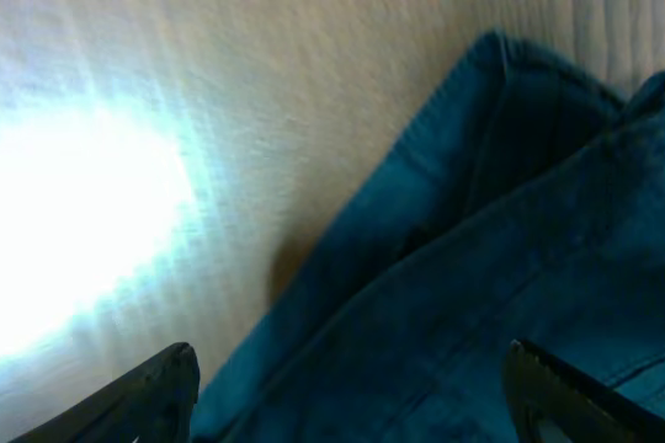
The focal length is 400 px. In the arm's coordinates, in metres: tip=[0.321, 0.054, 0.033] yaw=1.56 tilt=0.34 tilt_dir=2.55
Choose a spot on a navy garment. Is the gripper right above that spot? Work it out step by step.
Navy garment: at (538, 227)
Spot straight below the gripper: (323, 294)
Offset right in the image ≈ 0.079 m
Offset up in the image ≈ 0.023 m
Image right, in the arm's axes = (cos(yaw), sin(yaw)) = (cos(1.56), sin(1.56)) = (0.011, 1.000)
Image up, in the arm's axes = (-sin(yaw), cos(yaw)) = (-1.000, 0.011)
Move = offset right × image right + offset up × image up = 0.079 × (0.011, 1.000) + 0.023 × (-1.000, 0.011) = (-0.022, 0.079) m
Goal = tip + move = (0.321, 0.054) + (-0.022, 0.079) = (0.299, 0.133) m
Distance to move = √((-0.022)² + 0.079²) = 0.082 m
Lined up (within 0.02 m)? 0.082 ≥ 0.02, so no
